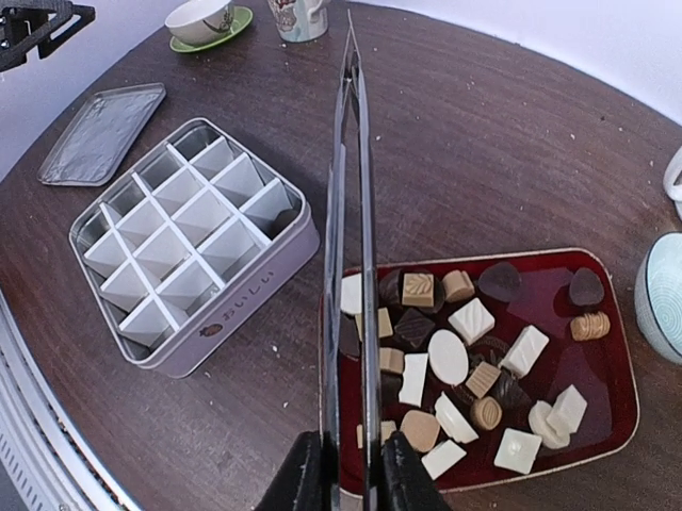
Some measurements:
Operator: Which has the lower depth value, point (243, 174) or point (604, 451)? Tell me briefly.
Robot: Looks like point (604, 451).
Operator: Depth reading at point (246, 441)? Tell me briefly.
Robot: About 24.0 cm from the camera.
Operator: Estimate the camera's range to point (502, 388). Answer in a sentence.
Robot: It's 21.8 cm away.
